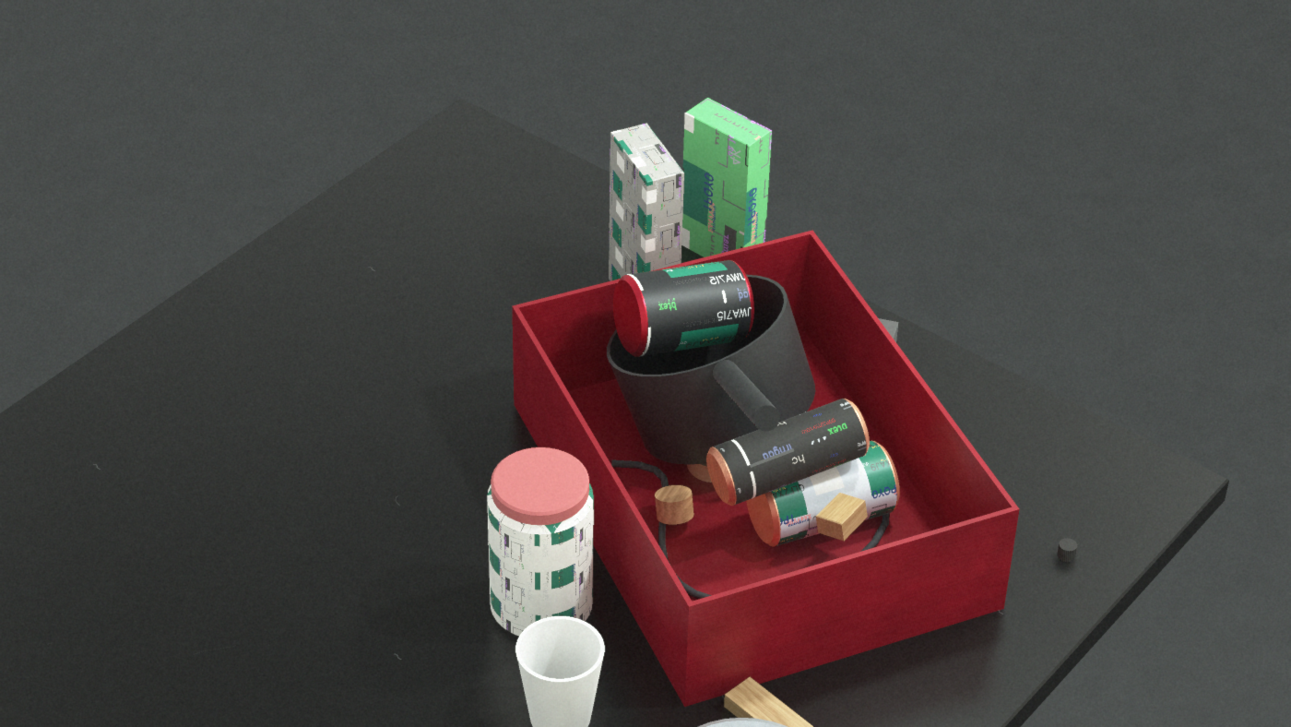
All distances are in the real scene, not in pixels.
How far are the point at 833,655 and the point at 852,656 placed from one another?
2.0 cm

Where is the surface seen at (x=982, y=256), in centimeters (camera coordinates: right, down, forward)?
(52.0, -16.6, 411.8)

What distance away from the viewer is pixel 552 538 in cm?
217.9

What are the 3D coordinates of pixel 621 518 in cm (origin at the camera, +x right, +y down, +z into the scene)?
(-2.1, 13.1, 225.0)

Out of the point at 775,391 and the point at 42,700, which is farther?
the point at 775,391

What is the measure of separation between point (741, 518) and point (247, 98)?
7.297 ft

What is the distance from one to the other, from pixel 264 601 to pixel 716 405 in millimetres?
425

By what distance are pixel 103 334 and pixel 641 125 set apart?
1.642m

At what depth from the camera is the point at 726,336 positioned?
2.400 meters

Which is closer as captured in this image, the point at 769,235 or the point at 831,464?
the point at 831,464

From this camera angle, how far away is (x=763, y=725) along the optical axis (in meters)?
2.140

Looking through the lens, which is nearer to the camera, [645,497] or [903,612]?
[903,612]

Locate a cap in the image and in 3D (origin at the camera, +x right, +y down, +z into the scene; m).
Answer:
[1067,550], at (0.369, 0.163, 2.338)

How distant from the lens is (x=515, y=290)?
261.1 cm

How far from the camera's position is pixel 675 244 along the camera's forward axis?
8.255ft

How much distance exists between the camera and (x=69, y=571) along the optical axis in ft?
7.594

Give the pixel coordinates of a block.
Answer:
[841, 517]

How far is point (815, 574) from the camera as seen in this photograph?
217.0cm

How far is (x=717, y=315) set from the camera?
93.79 inches
